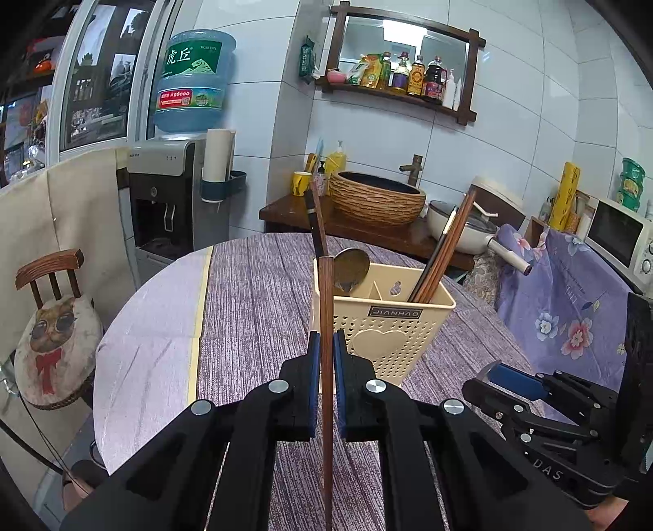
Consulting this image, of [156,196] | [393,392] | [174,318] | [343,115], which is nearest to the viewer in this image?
[393,392]

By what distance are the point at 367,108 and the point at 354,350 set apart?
1.154 meters

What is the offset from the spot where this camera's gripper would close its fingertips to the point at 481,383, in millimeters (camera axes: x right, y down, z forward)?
(105, 39, 4)

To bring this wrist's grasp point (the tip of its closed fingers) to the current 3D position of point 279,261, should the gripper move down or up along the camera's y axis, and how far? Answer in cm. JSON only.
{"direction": "up", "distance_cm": 6.3}

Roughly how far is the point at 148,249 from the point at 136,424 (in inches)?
32.17

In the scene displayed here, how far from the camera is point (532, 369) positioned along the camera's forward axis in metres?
0.349

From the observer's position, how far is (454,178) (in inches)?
41.56

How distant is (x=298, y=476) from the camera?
190 mm

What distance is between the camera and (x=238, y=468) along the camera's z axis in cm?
4.0

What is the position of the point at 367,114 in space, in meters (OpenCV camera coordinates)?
(0.189, -0.759, 1.007)

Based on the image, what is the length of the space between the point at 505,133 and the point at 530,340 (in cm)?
98.2

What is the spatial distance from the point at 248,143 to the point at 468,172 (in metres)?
1.015

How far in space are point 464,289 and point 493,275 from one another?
0.304 meters

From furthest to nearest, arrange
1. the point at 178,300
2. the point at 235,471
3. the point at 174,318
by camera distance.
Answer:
the point at 178,300, the point at 174,318, the point at 235,471

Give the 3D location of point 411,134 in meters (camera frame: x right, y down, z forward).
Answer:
(0.400, -0.662, 1.008)

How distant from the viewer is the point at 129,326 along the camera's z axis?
0.971 ft

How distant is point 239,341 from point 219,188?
558 millimetres

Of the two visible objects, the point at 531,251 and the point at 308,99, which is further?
the point at 308,99

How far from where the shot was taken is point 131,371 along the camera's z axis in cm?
23.7

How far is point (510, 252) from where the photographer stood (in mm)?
645

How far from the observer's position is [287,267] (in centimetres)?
53.2

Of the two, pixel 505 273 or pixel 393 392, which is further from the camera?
pixel 505 273

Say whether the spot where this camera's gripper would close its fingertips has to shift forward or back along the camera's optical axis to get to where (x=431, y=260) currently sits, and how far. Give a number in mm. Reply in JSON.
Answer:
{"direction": "forward", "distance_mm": 144}

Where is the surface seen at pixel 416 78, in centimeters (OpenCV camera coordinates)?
(39.5, -86.2, 80.1)

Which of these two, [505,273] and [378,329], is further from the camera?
[505,273]

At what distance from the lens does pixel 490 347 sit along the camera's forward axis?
1.313 ft

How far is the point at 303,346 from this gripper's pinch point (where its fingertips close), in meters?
0.237
